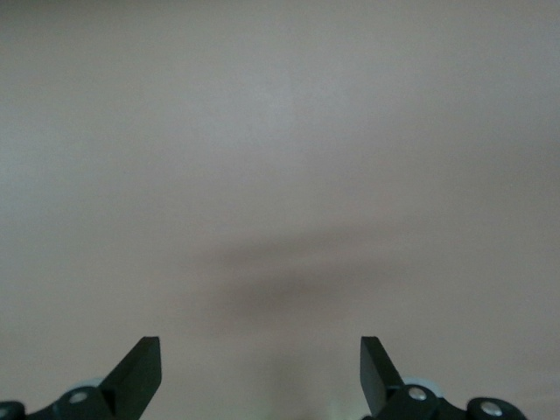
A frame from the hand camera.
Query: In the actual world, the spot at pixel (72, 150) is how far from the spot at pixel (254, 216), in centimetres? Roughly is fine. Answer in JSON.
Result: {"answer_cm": 34}
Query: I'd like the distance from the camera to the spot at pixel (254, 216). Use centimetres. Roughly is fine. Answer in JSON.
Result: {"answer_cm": 61}
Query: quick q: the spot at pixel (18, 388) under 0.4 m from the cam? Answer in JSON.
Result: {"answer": false}
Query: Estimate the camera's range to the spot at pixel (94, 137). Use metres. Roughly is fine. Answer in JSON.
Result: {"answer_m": 0.59}
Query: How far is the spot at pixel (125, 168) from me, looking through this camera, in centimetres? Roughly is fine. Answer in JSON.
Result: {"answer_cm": 60}
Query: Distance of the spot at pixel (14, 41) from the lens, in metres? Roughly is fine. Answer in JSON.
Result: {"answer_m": 0.57}
